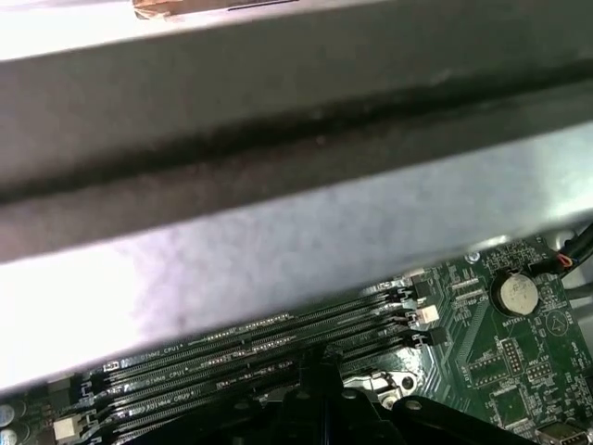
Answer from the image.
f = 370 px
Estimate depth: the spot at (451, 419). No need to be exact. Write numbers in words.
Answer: ten centimetres
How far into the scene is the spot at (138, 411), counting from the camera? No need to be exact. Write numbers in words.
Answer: fifteen centimetres
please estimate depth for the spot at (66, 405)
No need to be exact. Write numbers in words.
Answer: fourteen centimetres
